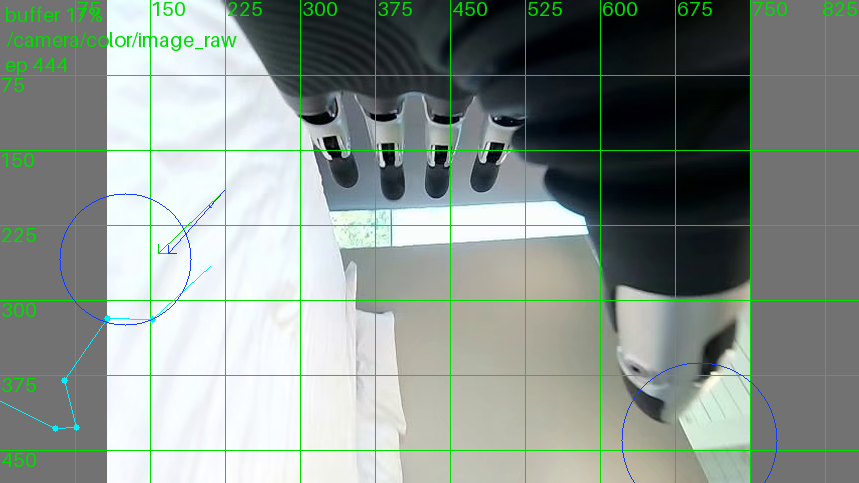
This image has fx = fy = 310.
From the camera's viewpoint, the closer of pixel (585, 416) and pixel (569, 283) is pixel (585, 416).
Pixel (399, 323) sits 4 ft from the camera.
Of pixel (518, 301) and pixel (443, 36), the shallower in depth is pixel (443, 36).
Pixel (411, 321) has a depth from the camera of 4 ft.
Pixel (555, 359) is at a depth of 4 ft.
